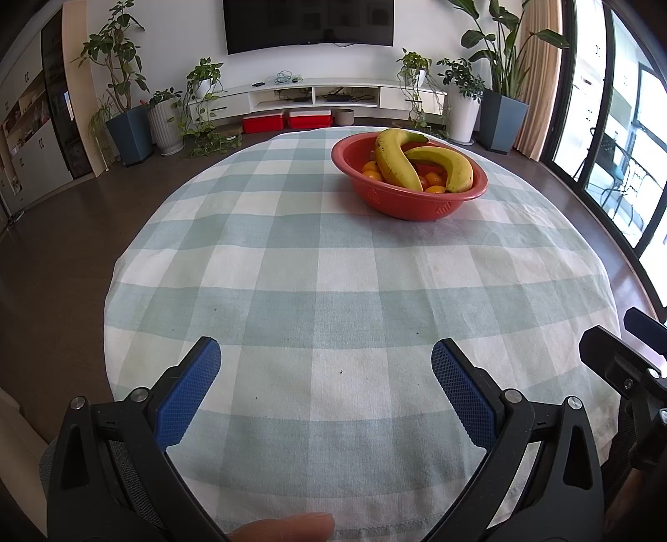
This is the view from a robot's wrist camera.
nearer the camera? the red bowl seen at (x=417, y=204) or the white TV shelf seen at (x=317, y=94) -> the red bowl
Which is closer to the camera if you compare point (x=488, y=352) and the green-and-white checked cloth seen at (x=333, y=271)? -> point (x=488, y=352)
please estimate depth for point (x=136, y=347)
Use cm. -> 17.4 cm
